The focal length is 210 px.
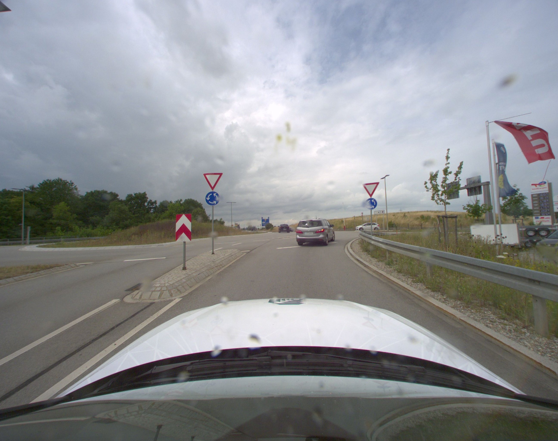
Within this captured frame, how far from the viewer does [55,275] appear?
6280mm

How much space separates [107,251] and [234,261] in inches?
406

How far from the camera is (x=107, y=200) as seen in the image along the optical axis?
2353 inches

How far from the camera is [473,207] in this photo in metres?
21.4

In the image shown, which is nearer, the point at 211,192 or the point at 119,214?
the point at 211,192

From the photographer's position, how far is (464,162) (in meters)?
10.0

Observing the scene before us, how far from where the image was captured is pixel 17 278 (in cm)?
583

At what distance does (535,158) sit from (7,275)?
2242cm

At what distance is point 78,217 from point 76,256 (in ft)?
196

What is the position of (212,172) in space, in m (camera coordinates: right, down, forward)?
(-2.94, -1.95, 8.74)

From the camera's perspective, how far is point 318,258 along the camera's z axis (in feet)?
26.7

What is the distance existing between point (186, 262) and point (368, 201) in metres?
8.67

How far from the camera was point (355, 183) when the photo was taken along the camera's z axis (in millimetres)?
10803

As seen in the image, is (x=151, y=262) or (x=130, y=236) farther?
(x=130, y=236)

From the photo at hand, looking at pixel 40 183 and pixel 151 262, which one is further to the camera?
pixel 40 183

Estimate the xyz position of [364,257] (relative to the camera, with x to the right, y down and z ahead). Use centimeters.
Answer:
(306, 141, 781)

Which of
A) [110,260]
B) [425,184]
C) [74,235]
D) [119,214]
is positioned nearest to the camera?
[110,260]

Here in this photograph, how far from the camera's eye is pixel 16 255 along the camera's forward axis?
1290cm

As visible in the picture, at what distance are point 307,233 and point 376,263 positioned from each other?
509cm

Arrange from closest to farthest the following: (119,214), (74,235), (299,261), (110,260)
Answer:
(299,261)
(110,260)
(74,235)
(119,214)

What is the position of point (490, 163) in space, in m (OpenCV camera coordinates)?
(11.77, -3.11, 11.85)

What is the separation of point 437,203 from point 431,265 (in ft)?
27.5

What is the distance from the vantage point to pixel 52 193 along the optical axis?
50.7m
